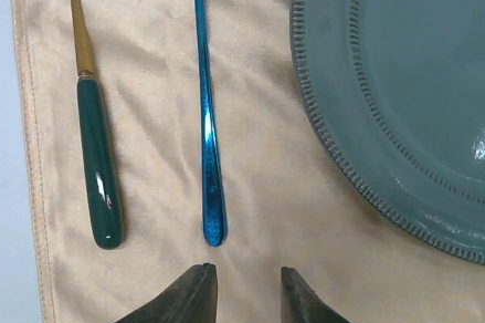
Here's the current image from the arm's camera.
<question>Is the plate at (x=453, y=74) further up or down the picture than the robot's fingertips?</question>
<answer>up</answer>
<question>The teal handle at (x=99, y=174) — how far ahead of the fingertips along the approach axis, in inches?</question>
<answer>about 2.6 inches</answer>
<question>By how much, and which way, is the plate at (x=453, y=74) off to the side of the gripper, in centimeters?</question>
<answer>right by 9.1 centimeters</answer>
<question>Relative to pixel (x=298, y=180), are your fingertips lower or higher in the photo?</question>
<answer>lower</answer>
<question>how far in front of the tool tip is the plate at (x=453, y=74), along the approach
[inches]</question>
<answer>about 3.8 inches</answer>
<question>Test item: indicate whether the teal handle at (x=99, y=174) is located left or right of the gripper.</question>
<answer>left</answer>
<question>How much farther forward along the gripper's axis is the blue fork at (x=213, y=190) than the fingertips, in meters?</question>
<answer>about 0.064 meters</answer>
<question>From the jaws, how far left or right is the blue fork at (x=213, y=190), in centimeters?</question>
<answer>left by 1.9 centimeters</answer>
